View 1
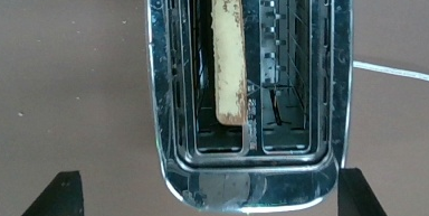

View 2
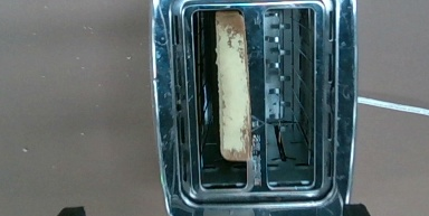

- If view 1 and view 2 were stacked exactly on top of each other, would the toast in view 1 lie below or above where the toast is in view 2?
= above
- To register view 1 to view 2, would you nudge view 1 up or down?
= down
